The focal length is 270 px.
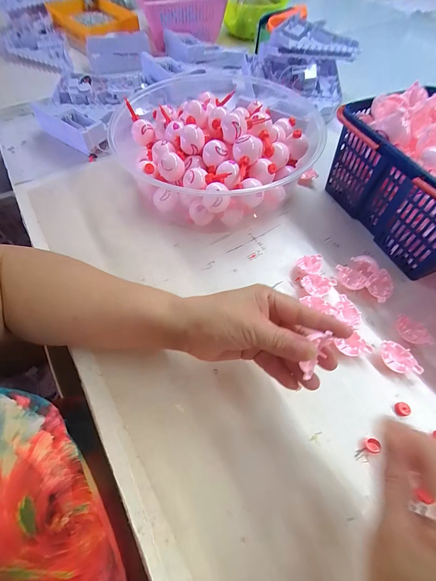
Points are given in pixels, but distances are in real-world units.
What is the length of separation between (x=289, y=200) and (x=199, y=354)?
0.28 m

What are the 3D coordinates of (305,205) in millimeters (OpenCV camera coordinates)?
(132, -128, 403)

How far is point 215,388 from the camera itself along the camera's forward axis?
26.7 cm

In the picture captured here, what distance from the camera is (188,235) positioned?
0.36m

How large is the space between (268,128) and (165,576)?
0.47 metres

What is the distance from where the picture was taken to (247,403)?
0.854ft

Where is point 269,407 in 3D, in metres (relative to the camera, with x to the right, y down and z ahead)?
(0.050, 0.113, 0.258)

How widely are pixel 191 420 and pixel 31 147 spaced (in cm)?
54.8

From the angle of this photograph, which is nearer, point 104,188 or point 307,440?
point 307,440

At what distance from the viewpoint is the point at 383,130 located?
298mm

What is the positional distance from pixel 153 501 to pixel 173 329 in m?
0.14

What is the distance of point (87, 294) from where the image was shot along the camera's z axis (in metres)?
0.24

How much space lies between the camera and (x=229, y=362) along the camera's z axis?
276 millimetres

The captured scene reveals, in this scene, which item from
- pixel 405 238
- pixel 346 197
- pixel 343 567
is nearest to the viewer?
pixel 343 567

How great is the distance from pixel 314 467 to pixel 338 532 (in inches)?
1.72

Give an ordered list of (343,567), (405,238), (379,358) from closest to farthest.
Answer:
1. (343,567)
2. (379,358)
3. (405,238)

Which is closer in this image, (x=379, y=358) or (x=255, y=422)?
(x=255, y=422)

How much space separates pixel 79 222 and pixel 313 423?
38.7 cm

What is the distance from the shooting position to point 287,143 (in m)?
0.38

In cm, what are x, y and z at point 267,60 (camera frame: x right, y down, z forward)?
(9.8, -45.3, 52.4)

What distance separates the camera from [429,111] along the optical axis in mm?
313

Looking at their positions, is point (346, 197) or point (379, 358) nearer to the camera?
point (379, 358)

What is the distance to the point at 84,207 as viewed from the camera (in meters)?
0.39
